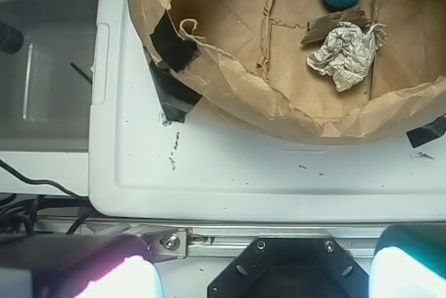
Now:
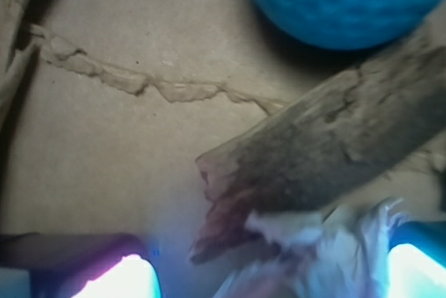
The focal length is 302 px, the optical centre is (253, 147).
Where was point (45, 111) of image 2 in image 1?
[275, 35]
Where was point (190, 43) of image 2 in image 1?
[302, 15]
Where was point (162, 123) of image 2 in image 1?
[300, 33]
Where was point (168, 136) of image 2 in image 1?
[302, 35]
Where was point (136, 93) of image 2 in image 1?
[293, 27]
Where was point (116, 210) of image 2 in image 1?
[295, 52]
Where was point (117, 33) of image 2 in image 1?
[286, 16]
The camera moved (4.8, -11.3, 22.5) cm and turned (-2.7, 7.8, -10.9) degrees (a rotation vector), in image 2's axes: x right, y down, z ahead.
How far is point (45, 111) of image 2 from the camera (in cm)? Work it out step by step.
Match in image 1: (275, 35)
Lens distortion: too large to triangulate
Depth by eye ≈ 6.2 cm
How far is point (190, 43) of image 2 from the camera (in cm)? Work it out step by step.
Match in image 1: (302, 15)
Lens distortion: small
Without the rotation = (302, 15) rotated by (2.7, -7.8, 10.9) degrees = (287, 8)
Disparity in x = 287 - 190 = 97 px
Pixels from centre = 287 - 253 = 34 px
Depth = (focal length * move right - pixels from centre * move ahead) / disparity = (302 * 4.8 - 34 * 22.5) / 97 = (1449.6 - 765) / 97 = 684.6 / 97 = 7.1 cm
